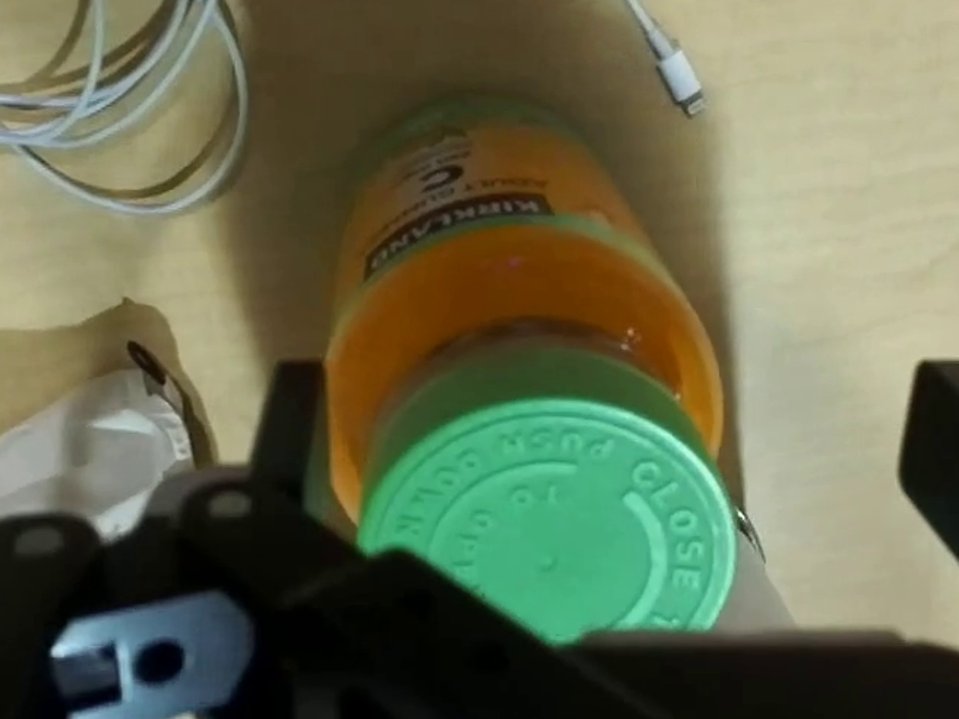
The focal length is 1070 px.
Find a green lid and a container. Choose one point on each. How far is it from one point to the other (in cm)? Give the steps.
Green lid: at (541, 482), depth ≈ 19.0 cm
Container: at (528, 399), depth ≈ 18.6 cm
Gap in the image plane ≈ 1.5 cm
Depth gap = 19.0 - 18.6 = 0.4 cm
Straight-line distance = √(gap in the image plane² + depth gap²) = √(1.5² + 0.4²) = 1.6 cm
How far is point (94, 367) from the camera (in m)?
0.385
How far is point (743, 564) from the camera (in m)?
0.381
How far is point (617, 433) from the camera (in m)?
0.186
